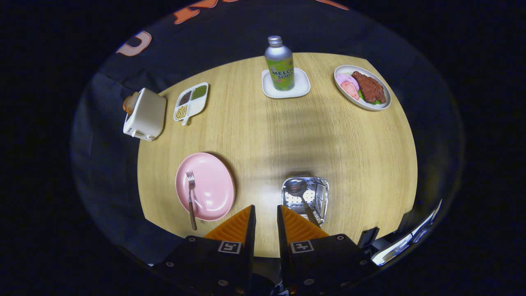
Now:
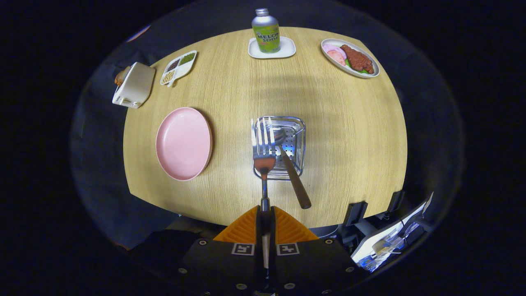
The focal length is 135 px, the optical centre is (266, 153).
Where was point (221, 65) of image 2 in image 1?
[235, 105]
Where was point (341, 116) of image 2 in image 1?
[357, 157]
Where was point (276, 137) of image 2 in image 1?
[297, 189]
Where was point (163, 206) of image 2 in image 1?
[182, 235]
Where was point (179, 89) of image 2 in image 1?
[195, 129]
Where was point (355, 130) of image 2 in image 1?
[369, 170]
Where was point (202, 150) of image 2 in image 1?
[225, 195]
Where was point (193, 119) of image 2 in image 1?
[213, 165]
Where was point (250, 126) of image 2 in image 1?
[272, 175]
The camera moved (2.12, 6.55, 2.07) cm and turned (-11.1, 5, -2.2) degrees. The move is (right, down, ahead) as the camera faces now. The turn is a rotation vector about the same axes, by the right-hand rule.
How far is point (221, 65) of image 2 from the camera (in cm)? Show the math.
Match in image 1: (235, 105)
Lens distortion: too large to triangulate
Estimated depth ~ 30.2 cm
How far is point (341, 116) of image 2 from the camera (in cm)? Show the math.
Match in image 1: (357, 157)
Lens distortion: too large to triangulate
Estimated depth ~ 27.3 cm
